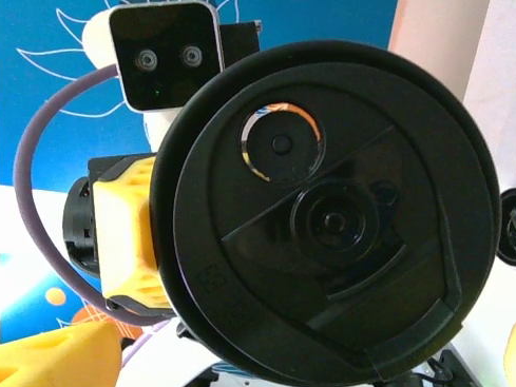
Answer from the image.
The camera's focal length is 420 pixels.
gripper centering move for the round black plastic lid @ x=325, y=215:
Right 0.3cm / up 2.4cm
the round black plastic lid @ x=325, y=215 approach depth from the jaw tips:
1.5cm
